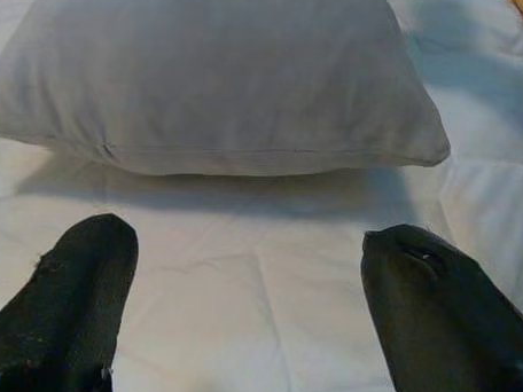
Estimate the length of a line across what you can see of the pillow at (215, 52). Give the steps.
True size ~ 21.5 cm
Edges: (1, 52), (408, 52)
Size in pixels = 408 - 1 = 407 px
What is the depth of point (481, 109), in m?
0.304
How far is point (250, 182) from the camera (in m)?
0.294
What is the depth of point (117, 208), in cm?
30.1
